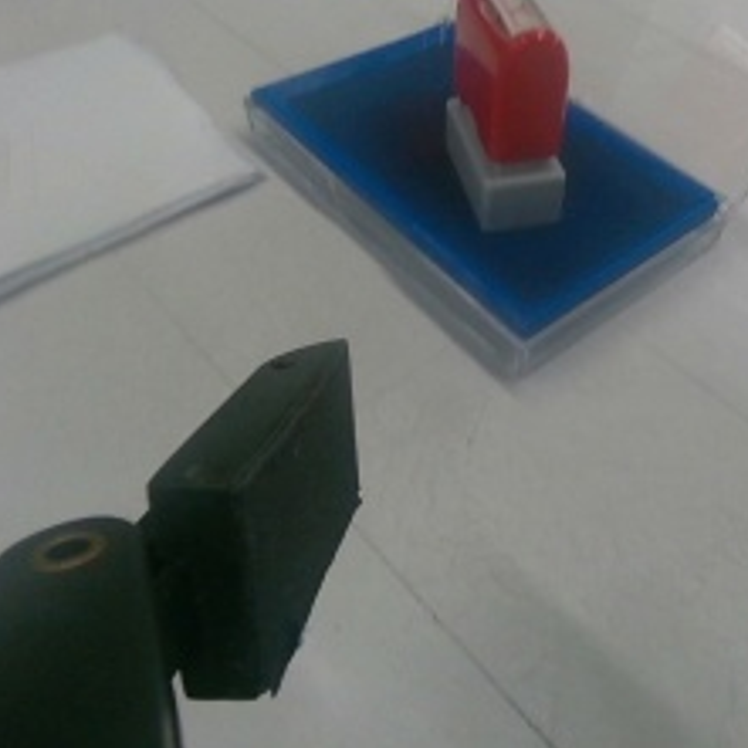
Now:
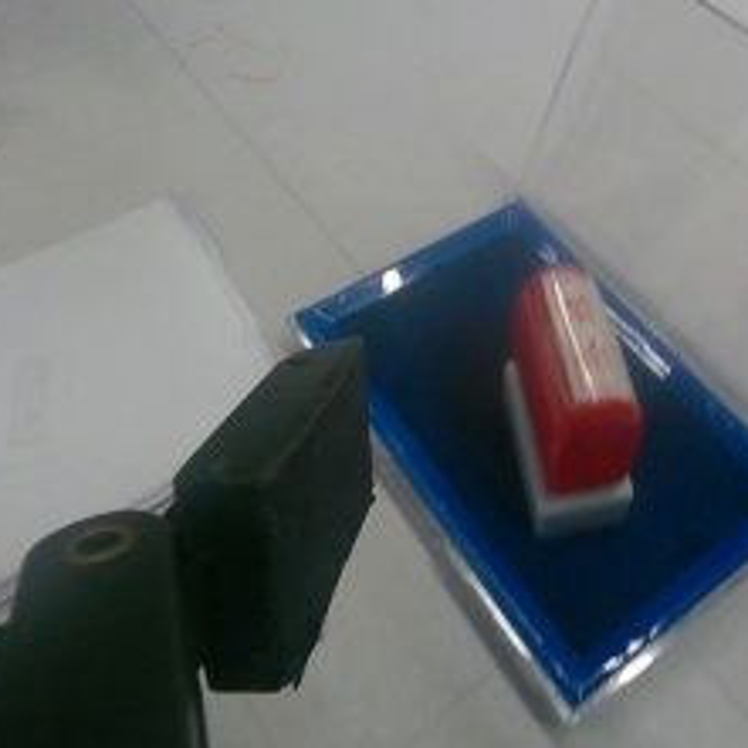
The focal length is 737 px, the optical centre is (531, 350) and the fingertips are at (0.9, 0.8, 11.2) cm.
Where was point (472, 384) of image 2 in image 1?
[418, 141]
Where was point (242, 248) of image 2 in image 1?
[192, 70]
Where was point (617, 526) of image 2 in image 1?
[553, 224]
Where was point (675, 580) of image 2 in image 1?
[608, 258]
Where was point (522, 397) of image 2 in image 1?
[464, 114]
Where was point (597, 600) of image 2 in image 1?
[540, 269]
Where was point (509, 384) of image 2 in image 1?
[451, 116]
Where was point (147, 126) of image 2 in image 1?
out of view
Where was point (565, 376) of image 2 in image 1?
[502, 23]
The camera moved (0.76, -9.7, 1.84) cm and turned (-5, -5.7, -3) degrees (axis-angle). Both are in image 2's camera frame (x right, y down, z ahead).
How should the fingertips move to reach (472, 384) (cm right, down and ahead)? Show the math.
Match in image 1: (418, 141)
Lens distortion: small
With the camera's turn undone = (418, 141) rotated by (5, 5.7, 3) degrees = (503, 68)
Parallax in y = 68 - 384 = -316 px
Pixels from centre = 68 - 350 = -282 px
Depth = (focal length · move down - pixels from centre · move ahead) / parallax = (737 · (-9.7) - (-282) · 1.84) / (-316) = (-7148.9 - (-518.88)) / (-316) = -6630.02 / (-316) = 21.0 cm
Right of the camera = (x - centre x) · depth / focal length = (472 - 531) · 21.0 / 737 = -1.7 cm
Down from the camera = (y - centre y) · depth / focal length = (384 - 350) · 21.0 / 737 = 1.0 cm
Offset = (right, down, depth) - fingertips = (-1.7, 1.0, 21.0) - (0.9, 0.8, 11.2) = (-2.6, 0.2, 9.8) cm
Would the fingertips close on that exact spot? no
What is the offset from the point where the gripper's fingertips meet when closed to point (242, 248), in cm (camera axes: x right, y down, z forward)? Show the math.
Match in image 1: (192, 70)
Lens distortion: small
With the camera's turn undone = (192, 70) rotated by (5, 5.7, 3) degrees = (283, -9)
Parallax in y = -9 - 248 = -257 px
Pixels from centre = -9 - 350 = -359 px
Depth = (focal length · move down - pixels from centre · move ahead) / parallax = (737 · (-9.7) - (-359) · 1.84) / (-257) = (-7148.9 - (-660.56)) / (-257) = -6488.34 / (-257) = 25.2 cm
Right of the camera = (x - centre x) · depth / focal length = (242 - 531) · 25.2 / 737 = -9.9 cm
Down from the camera = (y - centre y) · depth / focal length = (248 - 350) · 25.2 / 737 = -3.5 cm
Offset = (right, down, depth) - fingertips = (-9.9, -3.5, 25.2) - (0.9, 0.8, 11.2) = (-10.8, -4.3, 14.0) cm
Would the fingertips close on that exact spot? no
